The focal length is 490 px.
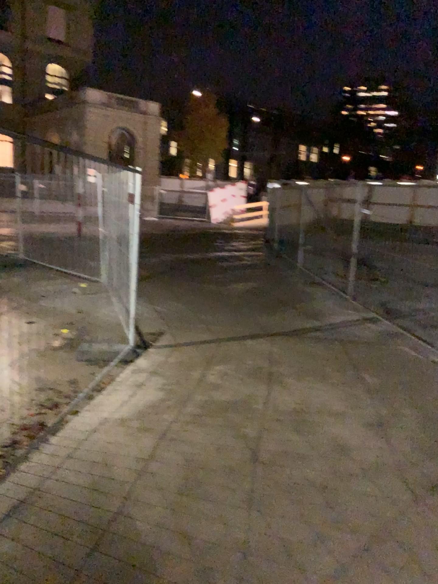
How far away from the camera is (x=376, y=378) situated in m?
4.47

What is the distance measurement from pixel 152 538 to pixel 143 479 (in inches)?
18.0

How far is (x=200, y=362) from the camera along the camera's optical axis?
15.1 feet

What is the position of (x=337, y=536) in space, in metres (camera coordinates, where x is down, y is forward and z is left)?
(1.12, 2.18, -0.53)

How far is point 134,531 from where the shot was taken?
2074 millimetres

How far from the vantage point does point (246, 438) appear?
3.06 meters

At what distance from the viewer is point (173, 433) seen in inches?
120

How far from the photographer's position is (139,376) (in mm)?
4094

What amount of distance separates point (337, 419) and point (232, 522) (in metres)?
1.48

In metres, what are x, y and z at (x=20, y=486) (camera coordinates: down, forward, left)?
(0.97, 2.34, 0.95)

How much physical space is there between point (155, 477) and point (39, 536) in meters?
0.67

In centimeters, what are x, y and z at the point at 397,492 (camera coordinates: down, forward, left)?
(109, 256, -94)

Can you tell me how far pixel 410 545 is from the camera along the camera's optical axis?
215 cm

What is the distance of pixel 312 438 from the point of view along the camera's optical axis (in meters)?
3.13

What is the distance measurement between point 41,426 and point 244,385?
5.42 feet

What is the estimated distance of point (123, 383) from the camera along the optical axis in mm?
3900
